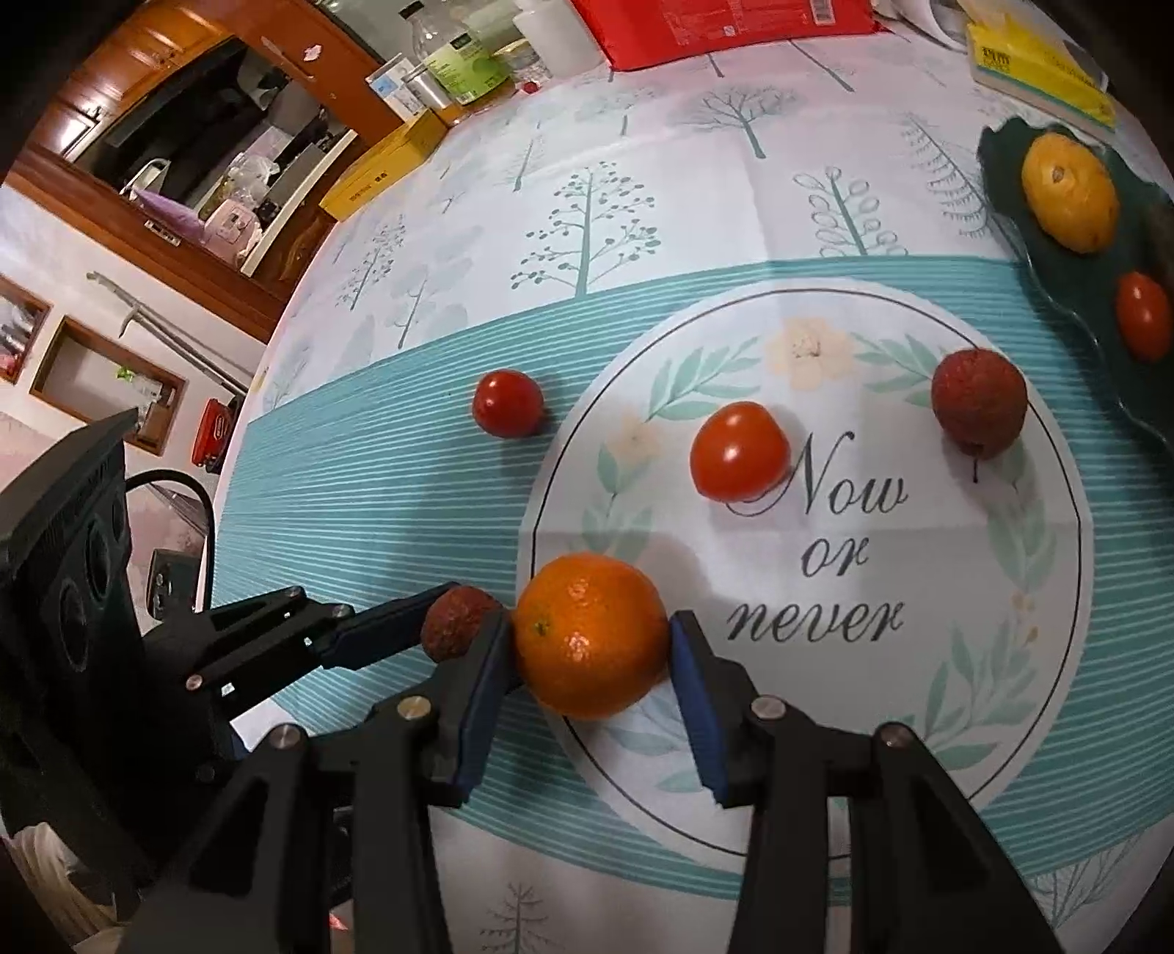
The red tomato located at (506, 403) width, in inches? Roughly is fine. 1
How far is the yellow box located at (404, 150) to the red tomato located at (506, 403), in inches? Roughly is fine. 19
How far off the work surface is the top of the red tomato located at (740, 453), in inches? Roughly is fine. 1
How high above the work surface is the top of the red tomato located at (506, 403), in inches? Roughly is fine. 1
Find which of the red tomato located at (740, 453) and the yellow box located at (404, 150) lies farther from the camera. yellow box
